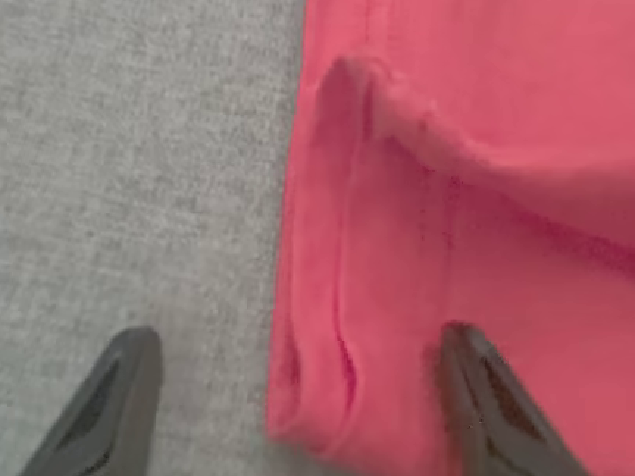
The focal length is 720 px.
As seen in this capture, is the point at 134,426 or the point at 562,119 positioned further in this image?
the point at 562,119

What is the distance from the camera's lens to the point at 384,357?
0.10 metres

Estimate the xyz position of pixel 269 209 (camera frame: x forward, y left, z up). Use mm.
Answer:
(119, 8, 5)

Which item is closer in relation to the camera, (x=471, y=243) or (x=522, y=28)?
(x=471, y=243)

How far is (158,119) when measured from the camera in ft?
0.41

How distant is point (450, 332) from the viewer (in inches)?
4.04

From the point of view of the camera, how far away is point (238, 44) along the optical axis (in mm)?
138

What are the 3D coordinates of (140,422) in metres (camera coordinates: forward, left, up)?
(0.088, 0.022, -0.023)

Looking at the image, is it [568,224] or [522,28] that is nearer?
[568,224]

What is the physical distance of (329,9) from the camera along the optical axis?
140 millimetres

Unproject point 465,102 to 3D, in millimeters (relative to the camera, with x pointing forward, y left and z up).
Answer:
(135, -27, 25)

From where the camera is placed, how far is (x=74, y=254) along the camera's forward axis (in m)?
0.11

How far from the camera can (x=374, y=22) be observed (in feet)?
0.44

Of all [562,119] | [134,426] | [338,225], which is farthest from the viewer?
[562,119]

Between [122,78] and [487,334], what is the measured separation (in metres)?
0.07

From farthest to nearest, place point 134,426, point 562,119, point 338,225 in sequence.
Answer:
point 562,119 → point 338,225 → point 134,426

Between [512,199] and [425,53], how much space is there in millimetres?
34

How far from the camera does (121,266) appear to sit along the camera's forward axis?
0.351 feet

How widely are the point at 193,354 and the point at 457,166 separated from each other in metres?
0.05

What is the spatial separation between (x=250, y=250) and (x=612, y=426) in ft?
0.20

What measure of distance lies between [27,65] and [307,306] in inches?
2.56

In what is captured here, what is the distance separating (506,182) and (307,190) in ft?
0.10

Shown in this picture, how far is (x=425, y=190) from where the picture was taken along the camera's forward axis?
12.0cm
